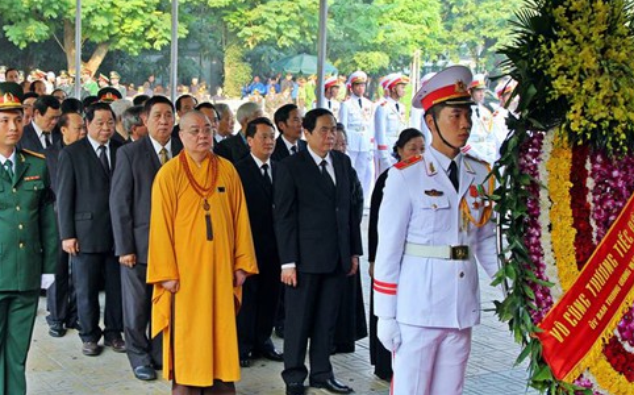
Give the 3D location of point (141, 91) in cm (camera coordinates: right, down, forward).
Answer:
(-305, -184, 1781)

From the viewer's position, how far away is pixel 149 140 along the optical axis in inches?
262

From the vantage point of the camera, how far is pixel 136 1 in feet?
58.1

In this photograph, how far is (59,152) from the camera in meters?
7.43

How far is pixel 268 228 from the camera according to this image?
6879 mm

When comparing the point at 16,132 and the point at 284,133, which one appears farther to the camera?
the point at 284,133

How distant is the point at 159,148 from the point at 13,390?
1997mm

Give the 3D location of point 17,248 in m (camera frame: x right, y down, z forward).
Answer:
(-1.51, 0.26, 5.14)

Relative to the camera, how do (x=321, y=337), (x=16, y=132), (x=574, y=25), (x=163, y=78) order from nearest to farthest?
(x=574, y=25)
(x=16, y=132)
(x=321, y=337)
(x=163, y=78)

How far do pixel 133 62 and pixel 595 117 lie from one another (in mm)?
15915

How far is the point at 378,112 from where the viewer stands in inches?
586

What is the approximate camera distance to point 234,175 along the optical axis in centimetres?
604

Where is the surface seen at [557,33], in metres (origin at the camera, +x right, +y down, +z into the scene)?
(0.93, -0.64, 4.02)

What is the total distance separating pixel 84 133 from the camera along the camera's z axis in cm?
761

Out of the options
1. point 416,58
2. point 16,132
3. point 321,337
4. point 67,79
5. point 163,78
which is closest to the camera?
point 16,132

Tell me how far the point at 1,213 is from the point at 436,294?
226 centimetres

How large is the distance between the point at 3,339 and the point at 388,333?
2065 millimetres

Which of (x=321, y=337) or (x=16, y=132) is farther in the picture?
(x=321, y=337)

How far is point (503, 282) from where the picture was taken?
4.08m

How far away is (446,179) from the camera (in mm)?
4499

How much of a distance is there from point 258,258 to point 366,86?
8290mm

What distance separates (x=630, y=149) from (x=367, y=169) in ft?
37.8

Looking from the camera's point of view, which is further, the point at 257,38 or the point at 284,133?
the point at 257,38
